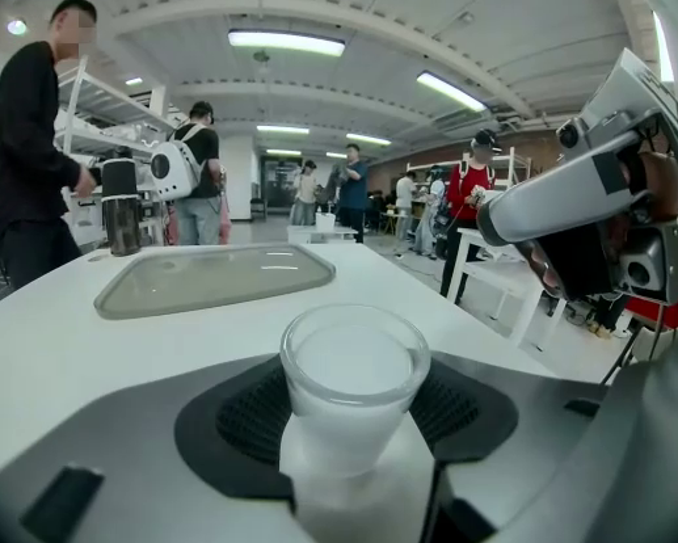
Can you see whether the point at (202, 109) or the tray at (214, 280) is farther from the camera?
The point at (202, 109) is the farther one.
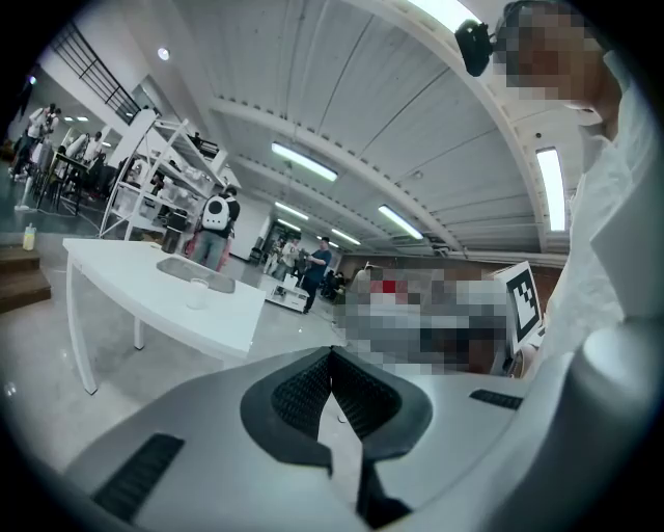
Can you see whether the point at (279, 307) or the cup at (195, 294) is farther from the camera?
The point at (279, 307) is the farther one.
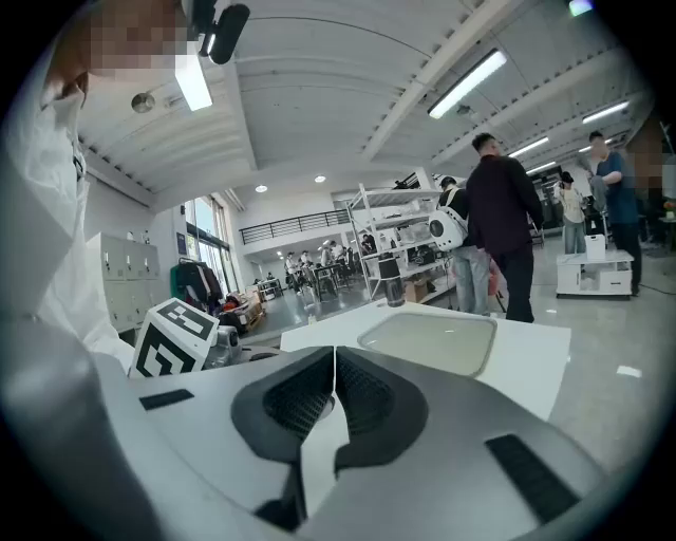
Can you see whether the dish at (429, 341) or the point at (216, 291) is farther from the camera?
The point at (216, 291) is the farther one.
